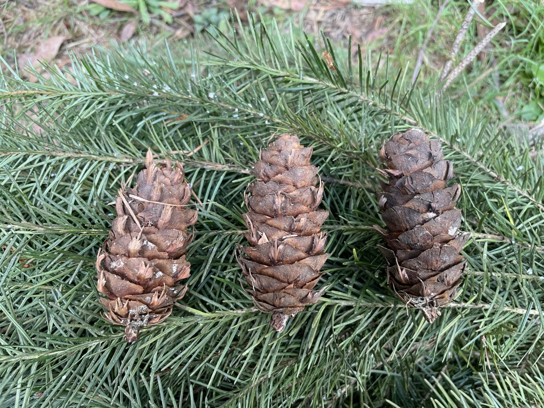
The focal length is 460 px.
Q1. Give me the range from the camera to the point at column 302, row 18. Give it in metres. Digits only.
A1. 0.262

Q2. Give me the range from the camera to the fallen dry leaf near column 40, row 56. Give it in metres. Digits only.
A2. 0.260

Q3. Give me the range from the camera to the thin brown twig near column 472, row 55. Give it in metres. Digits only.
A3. 0.187

